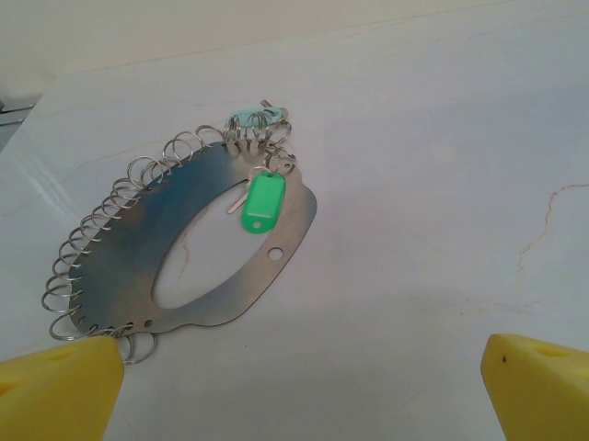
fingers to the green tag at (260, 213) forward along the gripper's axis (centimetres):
13
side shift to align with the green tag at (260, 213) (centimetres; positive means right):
-2
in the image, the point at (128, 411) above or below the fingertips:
below
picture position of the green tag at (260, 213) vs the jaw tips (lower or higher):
higher
